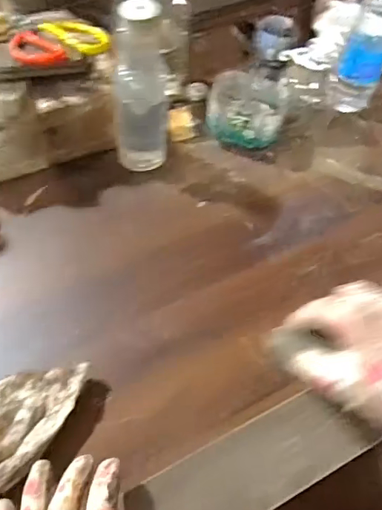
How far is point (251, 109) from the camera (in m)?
0.619
